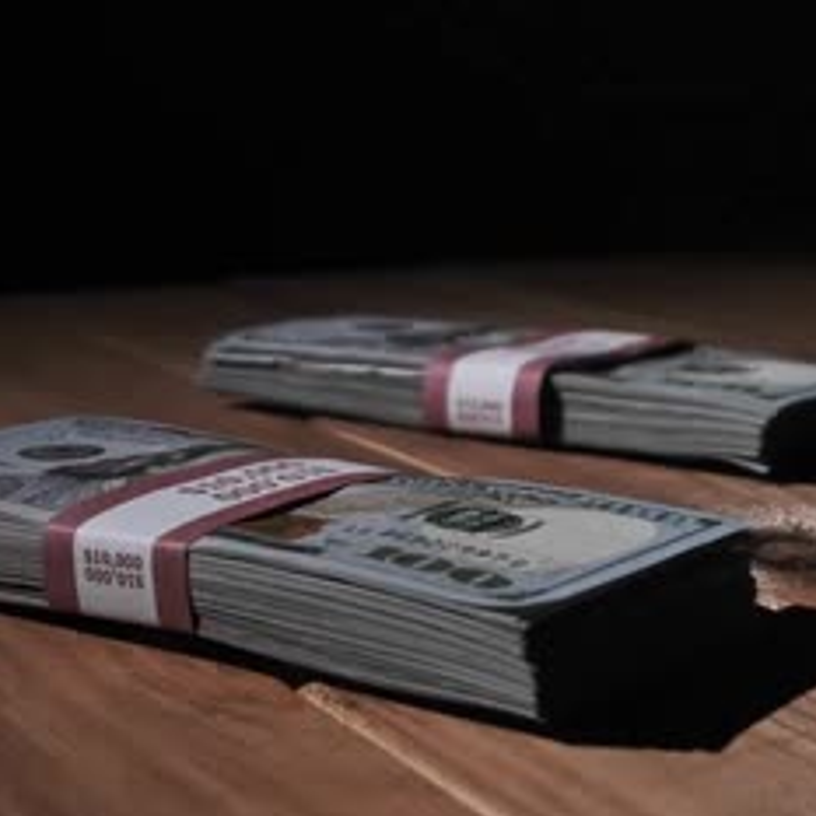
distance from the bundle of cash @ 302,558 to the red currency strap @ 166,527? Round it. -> Approx. 3 cm
